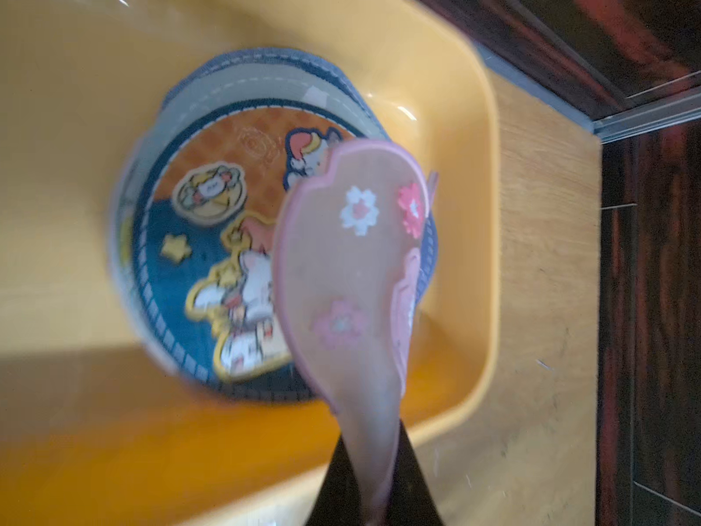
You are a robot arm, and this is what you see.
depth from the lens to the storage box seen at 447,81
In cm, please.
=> 23.1
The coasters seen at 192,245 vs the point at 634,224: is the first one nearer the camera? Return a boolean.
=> True
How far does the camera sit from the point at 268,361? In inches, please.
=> 7.0
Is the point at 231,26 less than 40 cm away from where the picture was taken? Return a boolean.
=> True
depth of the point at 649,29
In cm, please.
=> 31.0
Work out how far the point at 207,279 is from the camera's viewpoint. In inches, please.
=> 6.3
